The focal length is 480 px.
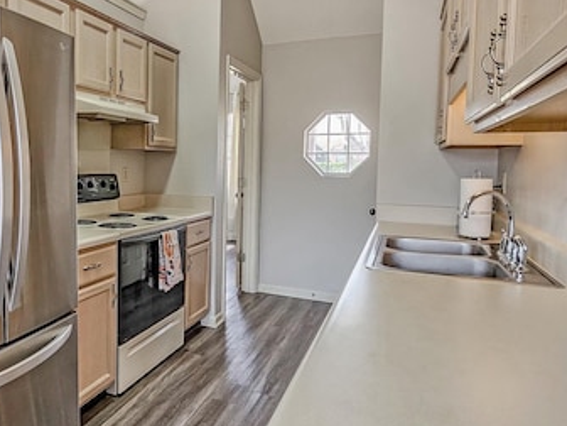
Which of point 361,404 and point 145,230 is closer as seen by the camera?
point 361,404

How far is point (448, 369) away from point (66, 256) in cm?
123

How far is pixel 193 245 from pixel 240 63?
154cm

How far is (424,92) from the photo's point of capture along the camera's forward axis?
3146 millimetres

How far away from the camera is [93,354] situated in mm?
2148

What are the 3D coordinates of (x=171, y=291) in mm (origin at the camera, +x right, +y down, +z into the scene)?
(-687, 476, 2852)

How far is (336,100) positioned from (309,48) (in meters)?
0.52

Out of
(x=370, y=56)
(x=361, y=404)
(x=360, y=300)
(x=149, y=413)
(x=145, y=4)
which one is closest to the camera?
(x=361, y=404)

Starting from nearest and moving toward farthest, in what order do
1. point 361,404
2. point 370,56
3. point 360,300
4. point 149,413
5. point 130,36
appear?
point 361,404, point 360,300, point 149,413, point 130,36, point 370,56

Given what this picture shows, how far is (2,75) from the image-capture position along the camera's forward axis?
1.21 m

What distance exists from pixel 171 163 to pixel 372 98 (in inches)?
71.2

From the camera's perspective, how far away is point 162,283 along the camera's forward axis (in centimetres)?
271

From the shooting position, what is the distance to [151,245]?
257 cm

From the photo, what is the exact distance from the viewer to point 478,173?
10.1 ft

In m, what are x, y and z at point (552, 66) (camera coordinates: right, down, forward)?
(0.34, -0.19, 0.71)

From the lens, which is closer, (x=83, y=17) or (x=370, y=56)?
(x=83, y=17)

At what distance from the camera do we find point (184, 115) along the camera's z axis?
3.39 metres

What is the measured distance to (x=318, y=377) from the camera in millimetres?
848

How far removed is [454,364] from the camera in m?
0.97

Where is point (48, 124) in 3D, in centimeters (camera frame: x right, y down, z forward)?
(-78, -29, 147)

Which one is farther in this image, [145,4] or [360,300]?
[145,4]

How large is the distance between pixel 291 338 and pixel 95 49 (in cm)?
232

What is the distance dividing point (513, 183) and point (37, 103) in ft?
7.25
